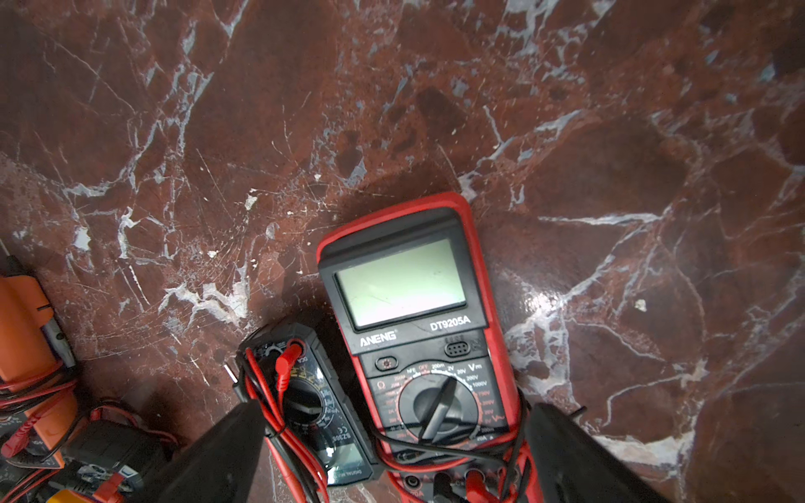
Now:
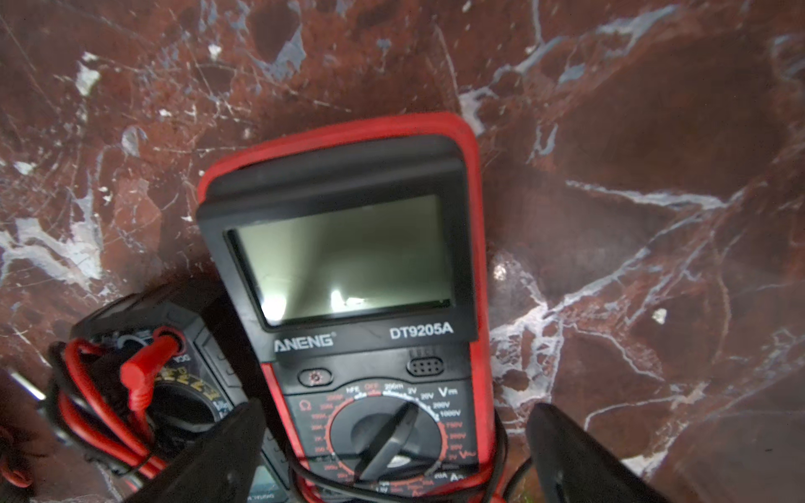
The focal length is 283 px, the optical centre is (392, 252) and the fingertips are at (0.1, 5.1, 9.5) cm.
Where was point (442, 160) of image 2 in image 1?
[449, 220]
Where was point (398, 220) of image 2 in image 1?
[428, 255]
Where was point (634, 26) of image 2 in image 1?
[556, 124]
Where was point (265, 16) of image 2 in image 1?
[344, 155]
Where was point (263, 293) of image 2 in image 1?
[352, 308]
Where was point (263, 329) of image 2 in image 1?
[353, 331]
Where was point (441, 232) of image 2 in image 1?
[454, 260]
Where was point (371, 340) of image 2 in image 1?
[419, 333]
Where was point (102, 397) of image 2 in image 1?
[265, 381]
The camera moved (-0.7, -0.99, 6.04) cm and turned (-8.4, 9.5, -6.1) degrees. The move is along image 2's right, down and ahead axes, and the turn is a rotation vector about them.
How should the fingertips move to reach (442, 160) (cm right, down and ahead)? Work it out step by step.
Same point in image 1: (449, 220)
Lens distortion: small
Without the rotation = (449, 220) rotated by (8.4, -9.5, 6.1) degrees = (407, 182)
Shift in x = 407 − 442 = -35 px
Pixels from centre = 407 − 392 = 15 px
Depth = (focal length × move right − pixels from centre × move ahead) ÷ shift = (283 × (-0.7) − 15 × 6.04) ÷ (-35) = (-198.1 − 90.6) ÷ (-35) = -288.7 ÷ (-35) = 8.2 cm
Right of the camera ≈ 1.5 cm
Down from the camera ≈ -2.5 cm
Offset = (right, down, depth) − fingertips = (1.5, -2.5, 8.2) − (0.1, 5.1, 9.5) = (1.4, -7.6, -1.3) cm
Would closing now pinch that exact spot? no
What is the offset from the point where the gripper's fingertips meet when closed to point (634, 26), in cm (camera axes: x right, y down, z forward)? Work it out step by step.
Same point in image 1: (556, 124)
Lens distortion: small
Without the rotation = (556, 124) rotated by (8.4, -9.5, 6.1) degrees = (522, 100)
Shift in x = 522 − 634 = -112 px
Pixels from centre = 522 − 392 = 130 px
Depth = (focal length × move right − pixels from centre × move ahead) ÷ shift = (283 × (-0.7) − 130 × 6.04) ÷ (-112) = (-198.1 − 785.2) ÷ (-112) = -983.3 ÷ (-112) = 8.8 cm
Right of the camera ≈ 7.5 cm
Down from the camera ≈ -6.6 cm
Offset = (right, down, depth) − fingertips = (7.5, -6.6, 8.8) − (0.1, 5.1, 9.5) = (7.4, -11.7, -0.7) cm
Would closing now pinch that exact spot? no
